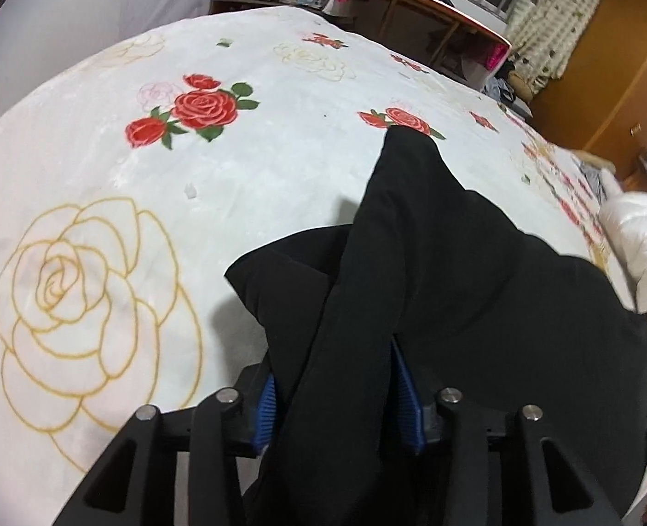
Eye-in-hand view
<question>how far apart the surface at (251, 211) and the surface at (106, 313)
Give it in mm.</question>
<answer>About 137 mm</answer>
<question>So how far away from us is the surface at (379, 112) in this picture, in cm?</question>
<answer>About 41.8 cm</answer>
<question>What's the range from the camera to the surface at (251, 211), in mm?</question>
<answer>About 223 mm</answer>
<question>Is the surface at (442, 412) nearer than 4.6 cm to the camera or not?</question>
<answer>No</answer>
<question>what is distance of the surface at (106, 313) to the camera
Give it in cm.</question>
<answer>About 14.4 cm</answer>
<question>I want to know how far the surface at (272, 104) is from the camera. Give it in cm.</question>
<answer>About 32.5 cm</answer>
